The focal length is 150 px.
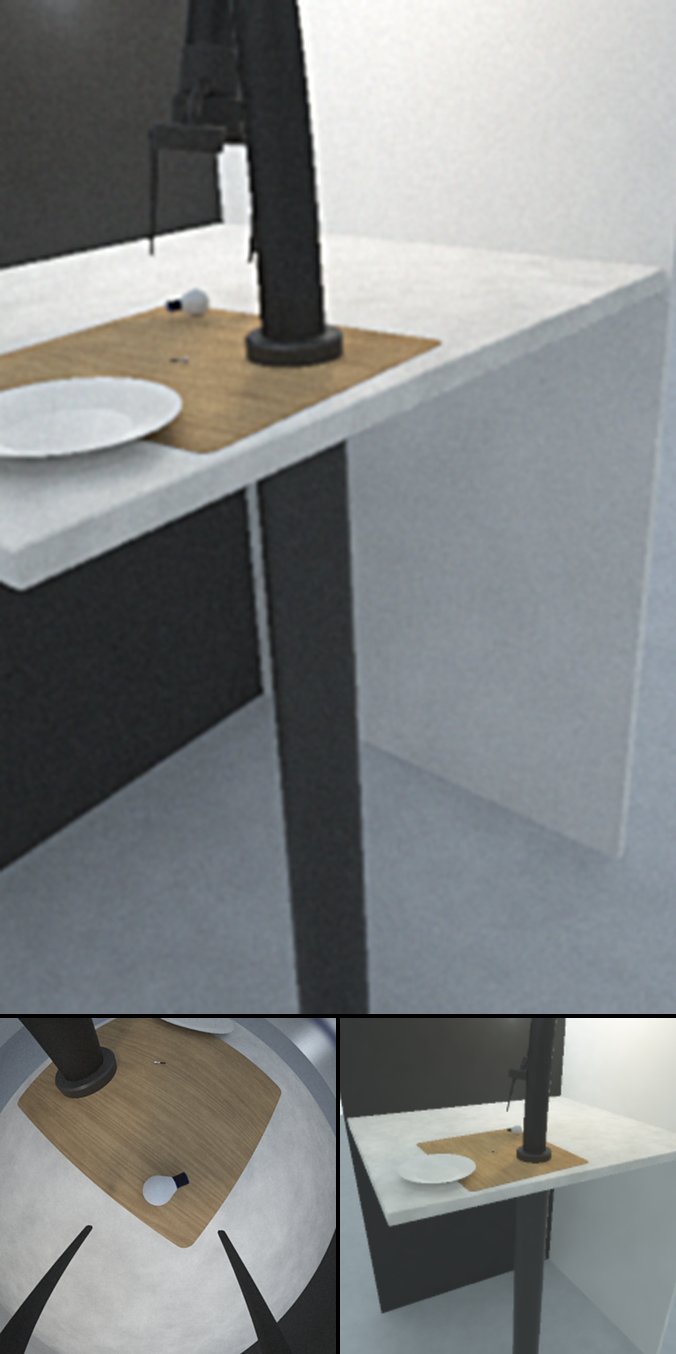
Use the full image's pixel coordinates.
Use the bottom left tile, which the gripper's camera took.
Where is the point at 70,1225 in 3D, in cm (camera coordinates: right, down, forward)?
(-11.6, 4.7, 15.2)

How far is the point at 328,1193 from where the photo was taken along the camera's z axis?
0.700ft

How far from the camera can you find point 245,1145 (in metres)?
0.18

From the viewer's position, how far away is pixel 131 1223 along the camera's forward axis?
0.16 metres

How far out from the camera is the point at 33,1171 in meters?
0.15

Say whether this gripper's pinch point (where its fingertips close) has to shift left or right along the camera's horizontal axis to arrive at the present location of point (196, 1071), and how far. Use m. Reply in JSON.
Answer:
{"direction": "right", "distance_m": 0.051}

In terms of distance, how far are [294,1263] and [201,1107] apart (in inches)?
12.55

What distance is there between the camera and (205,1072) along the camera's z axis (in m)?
0.17

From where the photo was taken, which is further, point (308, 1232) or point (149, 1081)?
point (308, 1232)

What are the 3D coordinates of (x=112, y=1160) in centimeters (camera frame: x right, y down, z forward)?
(-6.0, -2.8, 15.8)

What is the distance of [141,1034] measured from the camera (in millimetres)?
164

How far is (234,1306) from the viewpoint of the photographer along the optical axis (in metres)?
0.18

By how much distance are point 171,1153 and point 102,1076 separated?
0.429ft

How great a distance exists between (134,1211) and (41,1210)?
0.13 meters

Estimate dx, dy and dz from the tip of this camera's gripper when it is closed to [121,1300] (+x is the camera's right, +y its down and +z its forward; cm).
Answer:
(-5.2, 11.8, 4.7)

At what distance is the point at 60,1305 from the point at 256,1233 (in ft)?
1.05

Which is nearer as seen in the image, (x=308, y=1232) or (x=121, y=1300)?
(x=121, y=1300)

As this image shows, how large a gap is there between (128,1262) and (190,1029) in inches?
15.46

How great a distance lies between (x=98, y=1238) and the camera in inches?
6.16

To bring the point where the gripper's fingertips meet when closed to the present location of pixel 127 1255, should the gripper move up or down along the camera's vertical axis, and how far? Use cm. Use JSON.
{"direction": "down", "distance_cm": 4.6}

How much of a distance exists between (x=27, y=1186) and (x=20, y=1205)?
0.108ft

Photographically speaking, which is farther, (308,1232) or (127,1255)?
(308,1232)

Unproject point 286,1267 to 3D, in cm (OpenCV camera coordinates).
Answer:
(21.7, 14.9, 19.1)

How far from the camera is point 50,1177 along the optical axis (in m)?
0.15

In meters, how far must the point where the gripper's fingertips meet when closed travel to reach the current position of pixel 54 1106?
0.21
